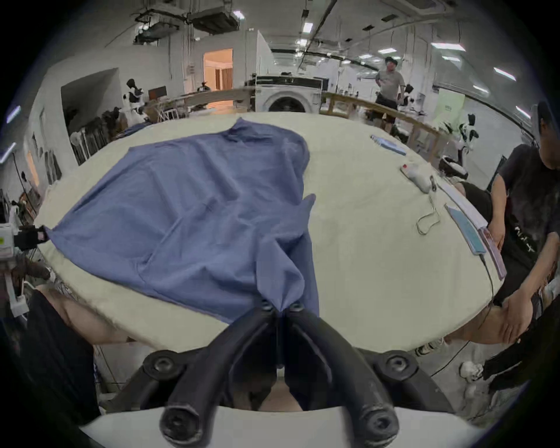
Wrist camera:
Operator: The spot at pixel (338, 159) and the spot at pixel (218, 293): which is further from the camera?
Robot: the spot at pixel (338, 159)
Operator: Estimate how far from the lens the spot at pixel (218, 322) is. Round it. Write numbers in words.
Robot: thirteen centimetres
Operator: Estimate the distance between the camera and the spot at pixel (200, 201). Round it. Write numbers in words.
Robot: twenty-two centimetres
Operator: How far apart are the spot at pixel (218, 293) and the spot at pixel (338, 159) in real space, point to point? Round it. Write numbers in words.
Robot: thirty-eight centimetres
Operator: From the camera, how far is the spot at pixel (227, 204)? Round it. Write numbers in words.
Robot: twenty-two centimetres
Operator: Depth to the spot at pixel (334, 240), please. Round it. Write numbers in words.
Robot: twenty centimetres
Operator: Work out how far the spot at pixel (201, 204) is from the camera's viewpoint. Round it. Write numbers in words.
Robot: twenty-two centimetres
